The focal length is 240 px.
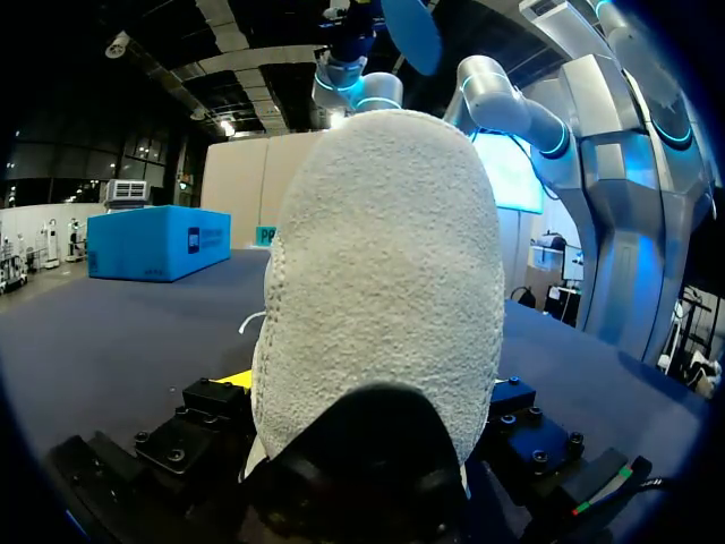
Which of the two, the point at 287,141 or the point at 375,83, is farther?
the point at 287,141

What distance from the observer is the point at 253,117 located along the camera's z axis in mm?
4520

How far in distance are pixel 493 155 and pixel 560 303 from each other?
1.527 metres

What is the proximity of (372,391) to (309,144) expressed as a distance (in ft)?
8.442

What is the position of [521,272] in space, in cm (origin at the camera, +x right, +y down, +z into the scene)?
(193.2, -6.0, 241.3)

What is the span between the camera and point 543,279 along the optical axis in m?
2.211

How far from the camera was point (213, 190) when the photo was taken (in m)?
2.190

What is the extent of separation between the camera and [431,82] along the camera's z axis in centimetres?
365.2

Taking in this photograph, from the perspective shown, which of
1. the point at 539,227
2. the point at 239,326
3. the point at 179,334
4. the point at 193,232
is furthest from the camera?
the point at 539,227

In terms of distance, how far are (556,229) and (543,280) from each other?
67.8 centimetres

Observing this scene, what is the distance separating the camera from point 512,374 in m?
0.159

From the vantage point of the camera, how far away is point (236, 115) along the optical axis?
4.344m

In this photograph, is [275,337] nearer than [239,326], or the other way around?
[275,337]

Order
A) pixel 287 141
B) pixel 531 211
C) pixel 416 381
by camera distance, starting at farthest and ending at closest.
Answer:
1. pixel 287 141
2. pixel 531 211
3. pixel 416 381

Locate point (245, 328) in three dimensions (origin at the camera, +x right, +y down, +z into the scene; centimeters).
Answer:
(-11.7, 5.1, 22.0)

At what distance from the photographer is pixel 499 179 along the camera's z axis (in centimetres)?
158.0

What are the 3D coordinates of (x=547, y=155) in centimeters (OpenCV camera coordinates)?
(50.9, -33.2, 43.9)

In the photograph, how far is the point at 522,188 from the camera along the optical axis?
1.502m

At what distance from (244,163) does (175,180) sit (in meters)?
3.973

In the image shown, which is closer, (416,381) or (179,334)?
(416,381)

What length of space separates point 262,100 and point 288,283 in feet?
19.526

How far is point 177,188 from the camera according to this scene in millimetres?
4250

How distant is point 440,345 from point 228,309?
0.280 meters
